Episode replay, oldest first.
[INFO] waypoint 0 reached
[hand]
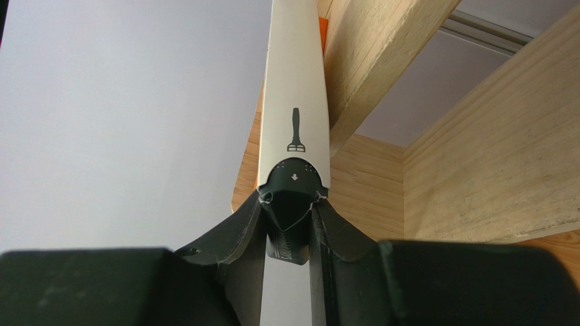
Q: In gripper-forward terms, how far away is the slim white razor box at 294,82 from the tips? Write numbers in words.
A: four centimetres
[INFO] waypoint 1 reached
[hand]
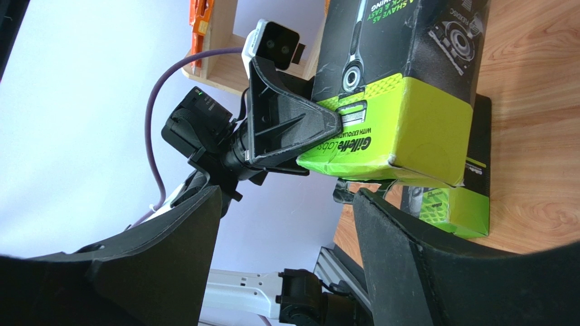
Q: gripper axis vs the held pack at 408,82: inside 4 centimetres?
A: no
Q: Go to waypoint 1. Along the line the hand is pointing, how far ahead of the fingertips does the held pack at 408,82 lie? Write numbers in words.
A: four centimetres
